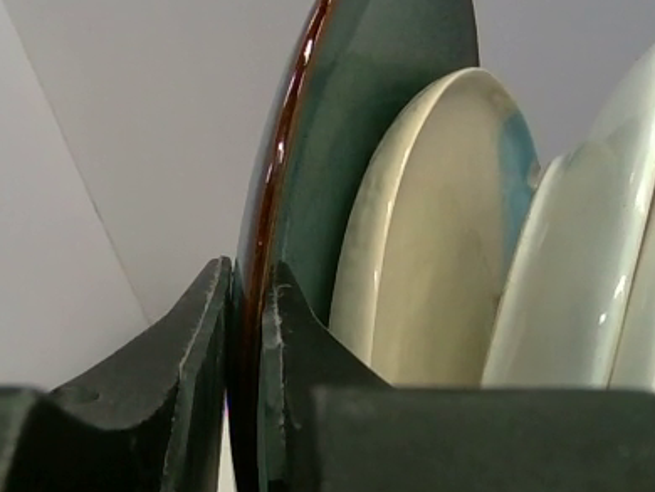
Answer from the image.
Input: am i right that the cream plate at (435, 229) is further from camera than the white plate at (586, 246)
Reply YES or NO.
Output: YES.
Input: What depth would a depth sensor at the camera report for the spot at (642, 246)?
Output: 140 millimetres.
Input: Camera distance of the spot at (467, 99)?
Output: 231 millimetres.
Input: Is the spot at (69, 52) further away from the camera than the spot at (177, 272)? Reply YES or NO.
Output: NO.
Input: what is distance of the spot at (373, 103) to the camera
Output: 197 millimetres.
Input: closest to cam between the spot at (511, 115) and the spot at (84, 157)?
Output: The spot at (511, 115).
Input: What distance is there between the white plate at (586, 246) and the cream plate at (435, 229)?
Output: 66 millimetres.
